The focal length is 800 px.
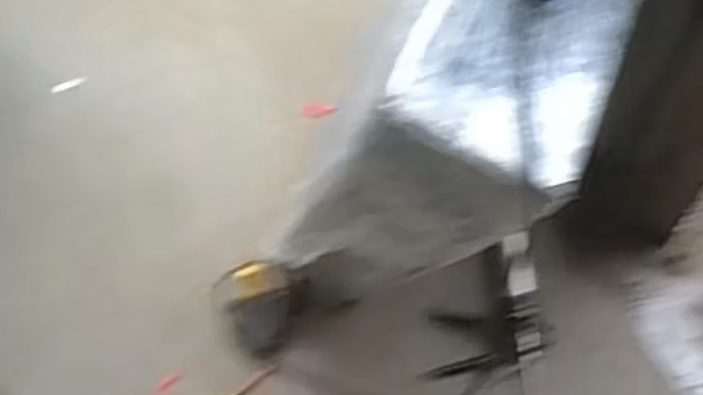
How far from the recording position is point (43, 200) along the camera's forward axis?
1.435m

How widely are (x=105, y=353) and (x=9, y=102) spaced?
0.468m

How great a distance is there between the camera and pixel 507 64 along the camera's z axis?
2.208 ft

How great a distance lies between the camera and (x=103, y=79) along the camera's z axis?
1521 millimetres

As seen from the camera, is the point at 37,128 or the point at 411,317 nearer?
the point at 411,317

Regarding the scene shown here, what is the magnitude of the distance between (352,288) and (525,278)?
0.906 feet

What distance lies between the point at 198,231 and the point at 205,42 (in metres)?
0.381

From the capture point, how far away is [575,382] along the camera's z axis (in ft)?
4.105

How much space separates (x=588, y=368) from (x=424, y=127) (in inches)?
29.81

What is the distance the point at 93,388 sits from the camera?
134.8 centimetres

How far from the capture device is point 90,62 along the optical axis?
1.530 metres

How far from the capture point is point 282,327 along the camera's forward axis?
131.9cm

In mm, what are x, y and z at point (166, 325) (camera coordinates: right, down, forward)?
(-295, 204, 1375)

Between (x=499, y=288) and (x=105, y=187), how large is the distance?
2.306 ft

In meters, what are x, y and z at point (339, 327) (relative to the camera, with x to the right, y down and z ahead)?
(-0.013, 0.201, 1.299)

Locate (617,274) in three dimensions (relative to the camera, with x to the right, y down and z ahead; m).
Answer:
(0.439, 0.126, 1.292)

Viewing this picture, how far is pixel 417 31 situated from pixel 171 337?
2.819ft

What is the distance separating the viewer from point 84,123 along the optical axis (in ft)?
4.904

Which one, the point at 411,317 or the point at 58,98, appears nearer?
the point at 411,317

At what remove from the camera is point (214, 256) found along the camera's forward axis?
4.643 ft

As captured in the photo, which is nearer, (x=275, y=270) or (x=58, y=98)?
(x=275, y=270)
